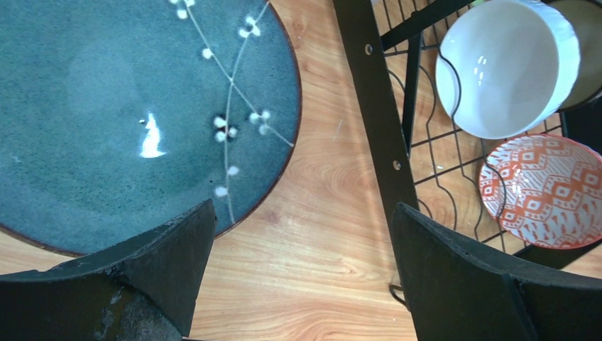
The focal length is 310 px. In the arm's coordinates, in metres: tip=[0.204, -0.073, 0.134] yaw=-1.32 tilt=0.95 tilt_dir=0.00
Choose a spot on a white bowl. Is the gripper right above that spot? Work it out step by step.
White bowl: pixel (510, 42)
Going straight down, the gripper lands at: (271, 199)
Gap right in the image: about 0.212 m
Gap up in the image: about 0.139 m
Image right, in the arm's axes = (cos(yaw), sin(yaw)) = (cos(-1.32), sin(-1.32)) = (0.248, -0.969)
Image up, in the arm's axes = (-sin(yaw), cos(yaw)) = (0.969, 0.248)
Move = gap right * image right + gap up * image up = 0.212 * (0.248, -0.969) + 0.139 * (0.969, 0.248) = (0.187, -0.171) m
Target = tip + move = (0.204, -0.073) + (0.187, -0.171) = (0.391, -0.244) m
Distance to move = sqrt(0.187^2 + (-0.171)^2) = 0.253 m
Lined up (within 0.02 m)? 0.253 >= 0.02, so no
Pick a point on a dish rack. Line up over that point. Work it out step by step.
Dish rack: pixel (427, 155)
Going straight down, the gripper lands at: (271, 199)
Gap right in the image: about 0.187 m
Gap up in the image: about 0.041 m
Image right, in the arm's axes = (cos(yaw), sin(yaw)) = (cos(-1.32), sin(-1.32)) = (0.248, -0.969)
Image up, in the arm's axes = (-sin(yaw), cos(yaw)) = (0.969, 0.248)
Move = gap right * image right + gap up * image up = 0.187 * (0.248, -0.969) + 0.041 * (0.969, 0.248) = (0.086, -0.171) m
Target = tip + move = (0.204, -0.073) + (0.086, -0.171) = (0.290, -0.244) m
Distance to move = sqrt(0.086^2 + (-0.171)^2) = 0.191 m
Lined up already (within 0.02 m)? 0.191 >= 0.02, so no
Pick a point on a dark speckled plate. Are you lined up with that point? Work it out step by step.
Dark speckled plate: pixel (138, 136)
Going straight down, the gripper lands at: (271, 199)
Gap right in the image: about -0.087 m
Gap up in the image: about 0.041 m
Image right, in the arm's axes = (cos(yaw), sin(yaw)) = (cos(-1.32), sin(-1.32)) = (0.248, -0.969)
Image up, in the arm's axes = (-sin(yaw), cos(yaw)) = (0.969, 0.248)
Move = gap right * image right + gap up * image up = -0.087 * (0.248, -0.969) + 0.041 * (0.969, 0.248) = (0.018, 0.094) m
Target = tip + move = (0.204, -0.073) + (0.018, 0.094) = (0.222, 0.021) m
Distance to move = sqrt(0.018^2 + 0.094^2) = 0.096 m
Lined up (within 0.02 m)? 0.096 >= 0.02, so no
